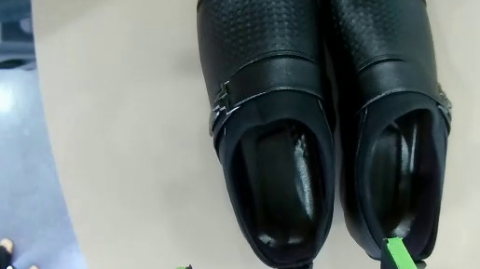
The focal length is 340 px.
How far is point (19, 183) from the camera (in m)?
1.38
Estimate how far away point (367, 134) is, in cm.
19.0
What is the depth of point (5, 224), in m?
1.48
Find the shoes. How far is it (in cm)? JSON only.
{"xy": [267, 86], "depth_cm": 17.9}
